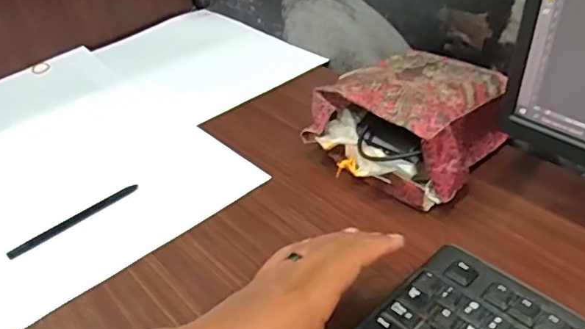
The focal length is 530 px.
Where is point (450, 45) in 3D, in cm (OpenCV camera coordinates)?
(17.7, -13.4, 59.4)

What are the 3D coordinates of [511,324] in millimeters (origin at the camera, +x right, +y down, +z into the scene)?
(152, 111, 377)

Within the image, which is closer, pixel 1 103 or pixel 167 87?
pixel 1 103

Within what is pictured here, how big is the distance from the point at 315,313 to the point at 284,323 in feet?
0.07

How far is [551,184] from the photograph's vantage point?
20.67 inches

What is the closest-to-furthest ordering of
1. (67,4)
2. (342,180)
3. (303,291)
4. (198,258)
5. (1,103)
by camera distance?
(303,291), (198,258), (342,180), (1,103), (67,4)

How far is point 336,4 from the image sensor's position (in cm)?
70.4

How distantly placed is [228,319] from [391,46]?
43.3 centimetres

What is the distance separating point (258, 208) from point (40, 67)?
49.7cm

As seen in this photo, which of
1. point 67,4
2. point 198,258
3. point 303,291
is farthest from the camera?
point 67,4

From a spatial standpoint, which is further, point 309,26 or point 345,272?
point 309,26

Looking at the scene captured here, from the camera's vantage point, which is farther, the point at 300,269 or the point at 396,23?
the point at 396,23

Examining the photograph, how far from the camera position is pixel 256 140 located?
620mm

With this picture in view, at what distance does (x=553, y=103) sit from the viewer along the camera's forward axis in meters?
0.42

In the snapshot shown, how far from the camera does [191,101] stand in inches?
34.29

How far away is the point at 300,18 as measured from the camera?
770 mm

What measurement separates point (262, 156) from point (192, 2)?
18.63 inches

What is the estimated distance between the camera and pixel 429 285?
407 millimetres

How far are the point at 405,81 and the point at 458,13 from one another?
0.12 meters

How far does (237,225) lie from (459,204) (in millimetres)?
212

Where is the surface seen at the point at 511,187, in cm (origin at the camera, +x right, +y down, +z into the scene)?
(21.2, 2.2, 52.2)

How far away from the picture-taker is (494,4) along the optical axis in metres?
0.53

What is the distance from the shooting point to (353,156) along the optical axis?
50.5 cm
